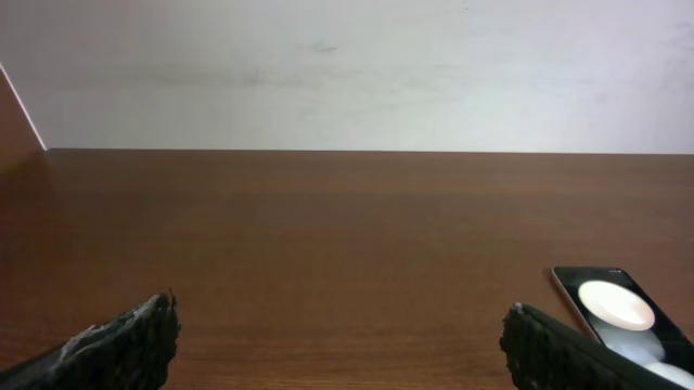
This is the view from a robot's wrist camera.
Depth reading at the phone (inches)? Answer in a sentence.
In camera coordinates, the phone has a depth of 11.6 inches.
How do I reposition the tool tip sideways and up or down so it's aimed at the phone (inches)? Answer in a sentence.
To center the phone on the tool axis, the gripper moves 9.3 inches right and 6.1 inches down.
